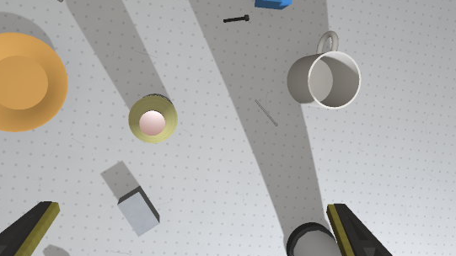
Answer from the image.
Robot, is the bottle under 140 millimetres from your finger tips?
nope
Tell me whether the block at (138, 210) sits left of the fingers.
yep
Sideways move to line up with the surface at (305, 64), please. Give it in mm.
130 millimetres to the right
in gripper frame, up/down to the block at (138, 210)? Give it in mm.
280 millimetres down
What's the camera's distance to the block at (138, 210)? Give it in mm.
521 millimetres
